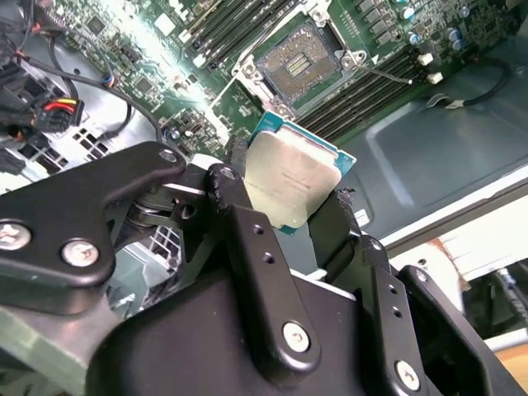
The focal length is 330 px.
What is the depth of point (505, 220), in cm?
41.6
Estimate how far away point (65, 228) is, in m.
0.063
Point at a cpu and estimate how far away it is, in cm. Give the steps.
Position in the image: (294, 177)
Opposite edges: (246, 153), (325, 198)
Size in pixels = √((325 - 246)² + (198 - 153)²) = 91 px
Actual size ≈ 4.2 cm
Depth = focal length · actual size / size in pixels = 330 · 4.2 / 91 = 15.2 cm
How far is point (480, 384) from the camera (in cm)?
8.0
